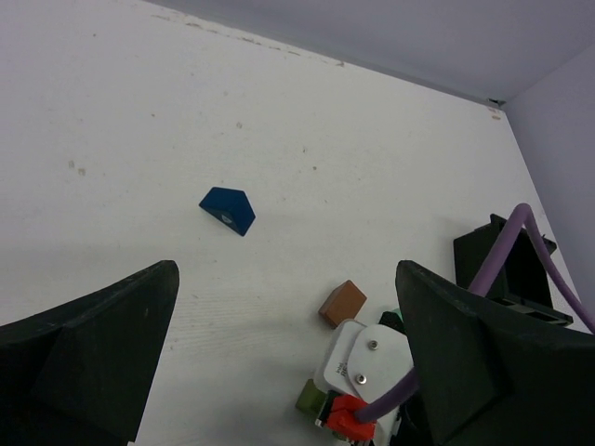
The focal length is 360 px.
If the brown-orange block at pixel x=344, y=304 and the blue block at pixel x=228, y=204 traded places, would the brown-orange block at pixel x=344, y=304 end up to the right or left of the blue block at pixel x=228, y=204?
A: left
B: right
A
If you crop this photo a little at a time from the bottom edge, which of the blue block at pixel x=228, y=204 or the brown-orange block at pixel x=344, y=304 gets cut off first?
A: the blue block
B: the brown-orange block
B
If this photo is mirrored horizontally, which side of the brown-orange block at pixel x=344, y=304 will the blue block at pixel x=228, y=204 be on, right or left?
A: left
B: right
B
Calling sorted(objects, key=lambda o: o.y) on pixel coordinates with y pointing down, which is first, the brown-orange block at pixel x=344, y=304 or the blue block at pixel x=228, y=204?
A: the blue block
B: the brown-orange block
A
